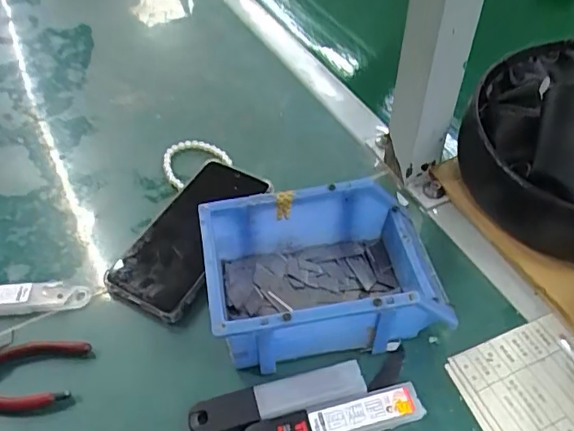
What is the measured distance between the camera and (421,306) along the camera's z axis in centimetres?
38.3

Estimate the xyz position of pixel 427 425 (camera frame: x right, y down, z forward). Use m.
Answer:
(0.102, 0.152, 0.392)

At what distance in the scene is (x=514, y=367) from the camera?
0.42 meters

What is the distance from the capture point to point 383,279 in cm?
46.4

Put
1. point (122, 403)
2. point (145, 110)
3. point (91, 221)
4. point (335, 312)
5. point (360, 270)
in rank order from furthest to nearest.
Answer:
point (145, 110)
point (91, 221)
point (360, 270)
point (122, 403)
point (335, 312)

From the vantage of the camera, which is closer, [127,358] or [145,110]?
[127,358]

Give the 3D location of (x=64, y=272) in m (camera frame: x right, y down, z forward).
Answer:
(-0.203, 0.052, 0.489)

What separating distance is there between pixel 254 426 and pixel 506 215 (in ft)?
0.92

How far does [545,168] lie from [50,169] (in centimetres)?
48.7

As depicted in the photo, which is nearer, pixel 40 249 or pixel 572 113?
pixel 572 113

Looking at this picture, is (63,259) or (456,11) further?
(63,259)

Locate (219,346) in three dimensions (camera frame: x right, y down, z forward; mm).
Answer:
(-53, 103, 424)

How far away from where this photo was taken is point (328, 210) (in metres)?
0.46

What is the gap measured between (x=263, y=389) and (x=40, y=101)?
485mm

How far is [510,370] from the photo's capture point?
1.371ft

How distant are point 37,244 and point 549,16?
0.92m

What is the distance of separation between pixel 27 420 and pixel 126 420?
74 mm

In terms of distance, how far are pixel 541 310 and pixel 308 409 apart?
0.21 metres

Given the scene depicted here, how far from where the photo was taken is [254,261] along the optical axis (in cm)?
47.6

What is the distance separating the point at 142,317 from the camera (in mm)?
453

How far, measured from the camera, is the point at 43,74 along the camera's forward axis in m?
0.73

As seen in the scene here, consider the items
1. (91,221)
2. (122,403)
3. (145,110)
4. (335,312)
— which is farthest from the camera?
(145,110)

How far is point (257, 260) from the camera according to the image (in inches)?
18.88
